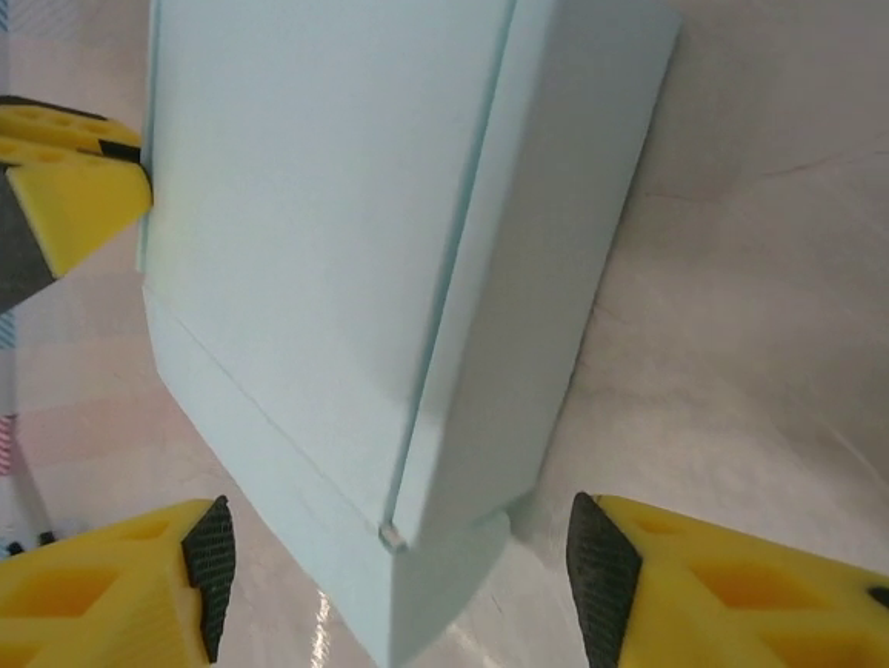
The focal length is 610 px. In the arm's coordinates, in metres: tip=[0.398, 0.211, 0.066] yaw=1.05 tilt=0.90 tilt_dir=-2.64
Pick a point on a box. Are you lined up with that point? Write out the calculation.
Box: pixel (394, 143)
Spot straight below the gripper: (587, 454)
Error right in the image ≈ -0.011 m
Error up in the image ≈ 0.062 m
Image right, in the arm's axes = (cos(yaw), sin(yaw)) = (cos(1.05), sin(1.05)) = (0.498, 0.867)
Image up, in the arm's axes = (-sin(yaw), cos(yaw)) = (-0.867, 0.498)
Move = error right × image right + error up × image up = -0.011 × (0.498, 0.867) + 0.062 × (-0.867, 0.498) = (-0.059, 0.021) m
Goal = tip + move = (0.398, 0.211) + (-0.059, 0.021) = (0.339, 0.232) m
Distance to move = √((-0.059)² + 0.021²) = 0.063 m
Lined up (within 0.02 m)? 0.063 ≥ 0.02, so no
